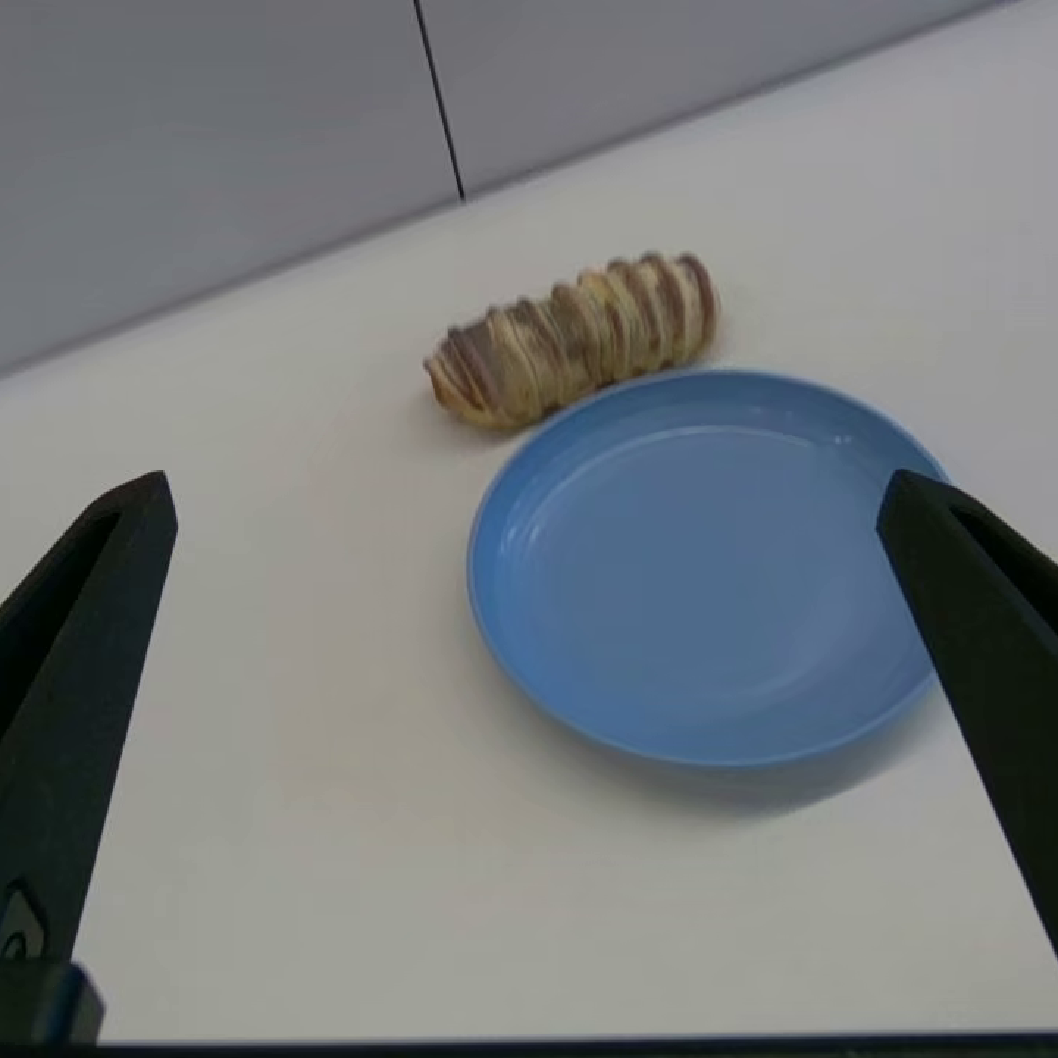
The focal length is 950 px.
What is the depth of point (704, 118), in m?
0.636
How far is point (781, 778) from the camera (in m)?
0.350
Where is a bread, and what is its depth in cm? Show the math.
Position in the image: (573, 340)
Edge pixels: (435, 397), (715, 287)
Apparent size = √((715 − 435)² + (397 − 287)²) = 301 px
True size ≈ 15.1 cm
Depth = focal length × true size ÷ apparent size = 950 × 15.1 ÷ 301 = 47.7 cm
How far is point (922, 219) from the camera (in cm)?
52.5
